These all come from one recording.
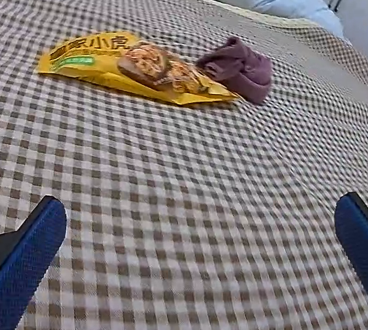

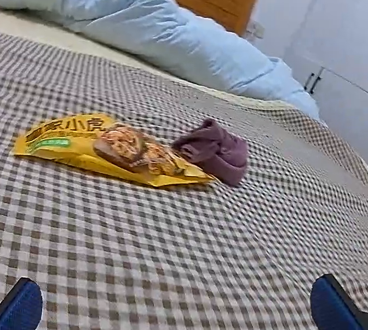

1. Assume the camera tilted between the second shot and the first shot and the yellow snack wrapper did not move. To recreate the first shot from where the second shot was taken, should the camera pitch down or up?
down
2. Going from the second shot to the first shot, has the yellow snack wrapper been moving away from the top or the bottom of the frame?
the bottom
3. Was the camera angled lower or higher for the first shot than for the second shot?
lower
